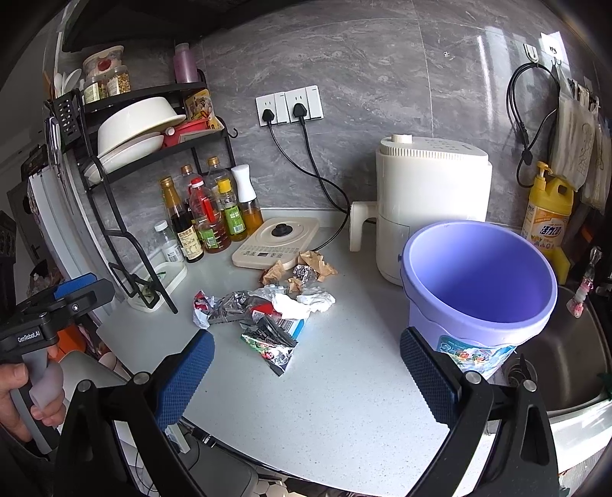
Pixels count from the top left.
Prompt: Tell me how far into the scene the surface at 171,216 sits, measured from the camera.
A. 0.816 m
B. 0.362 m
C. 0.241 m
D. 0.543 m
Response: D

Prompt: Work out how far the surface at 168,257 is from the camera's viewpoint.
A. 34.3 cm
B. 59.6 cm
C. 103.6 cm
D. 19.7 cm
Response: B

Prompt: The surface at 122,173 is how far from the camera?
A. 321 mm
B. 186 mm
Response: A

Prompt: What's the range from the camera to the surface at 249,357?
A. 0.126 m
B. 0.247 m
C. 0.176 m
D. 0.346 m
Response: D

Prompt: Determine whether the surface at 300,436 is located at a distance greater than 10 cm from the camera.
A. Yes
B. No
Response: A

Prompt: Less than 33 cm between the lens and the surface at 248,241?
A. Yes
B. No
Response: B

